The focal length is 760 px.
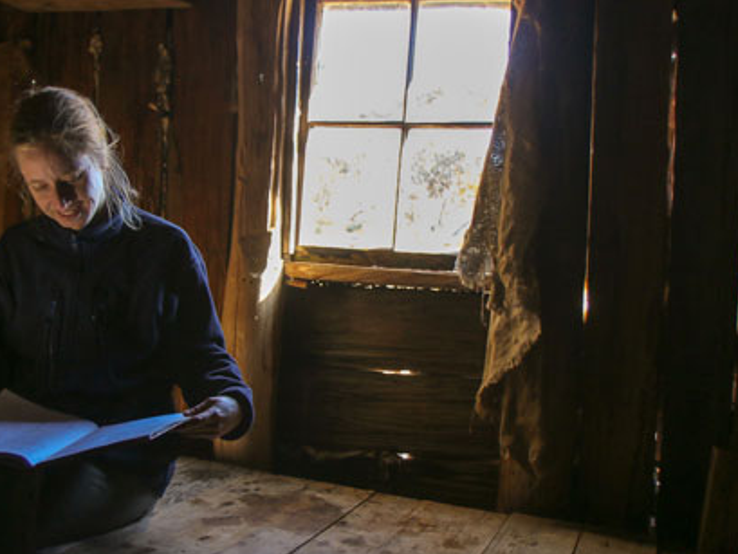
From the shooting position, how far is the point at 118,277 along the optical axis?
86.9 inches

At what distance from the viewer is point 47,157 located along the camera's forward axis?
2.04 m

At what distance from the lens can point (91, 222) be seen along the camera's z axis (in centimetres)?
220

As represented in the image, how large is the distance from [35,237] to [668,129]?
1964 mm

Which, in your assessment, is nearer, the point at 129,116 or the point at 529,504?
the point at 529,504

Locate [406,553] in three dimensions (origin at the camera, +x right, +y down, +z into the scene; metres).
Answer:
(0.10, 0.77, 2.09)

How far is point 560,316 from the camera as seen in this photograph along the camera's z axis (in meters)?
2.44

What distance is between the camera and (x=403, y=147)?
2.82 metres

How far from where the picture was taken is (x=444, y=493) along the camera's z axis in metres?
2.73

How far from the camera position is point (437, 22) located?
2823 millimetres

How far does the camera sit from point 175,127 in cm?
299

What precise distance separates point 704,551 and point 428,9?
2.01 m

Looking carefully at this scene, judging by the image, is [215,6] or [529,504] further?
[215,6]

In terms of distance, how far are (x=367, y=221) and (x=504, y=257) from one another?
24.7 inches

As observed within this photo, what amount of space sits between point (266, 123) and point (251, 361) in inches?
34.3

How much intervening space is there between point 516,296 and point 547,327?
143 millimetres

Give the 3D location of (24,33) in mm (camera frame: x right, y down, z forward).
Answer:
(-1491, -1054, 3196)

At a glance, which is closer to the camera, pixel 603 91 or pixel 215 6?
pixel 603 91

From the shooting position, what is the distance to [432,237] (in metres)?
2.80

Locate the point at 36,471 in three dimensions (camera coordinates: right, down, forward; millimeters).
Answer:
(-812, 477, 1778)

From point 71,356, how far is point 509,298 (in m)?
1.35
